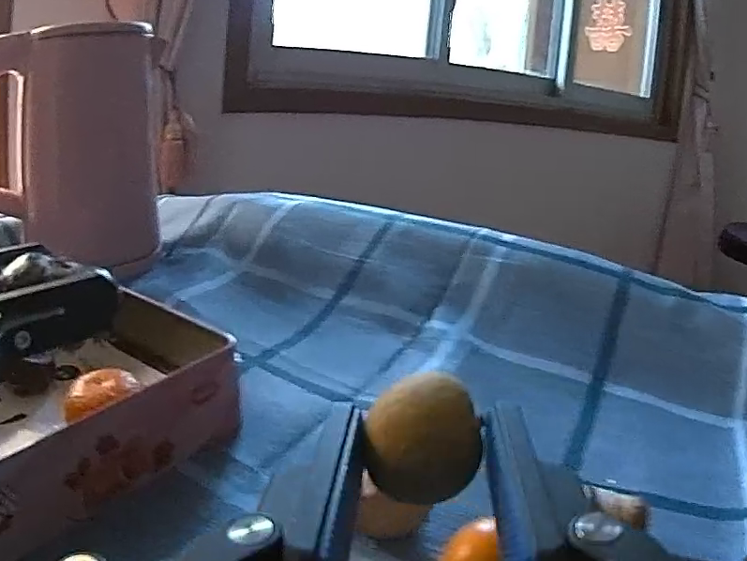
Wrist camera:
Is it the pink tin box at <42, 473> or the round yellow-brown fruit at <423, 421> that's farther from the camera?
the pink tin box
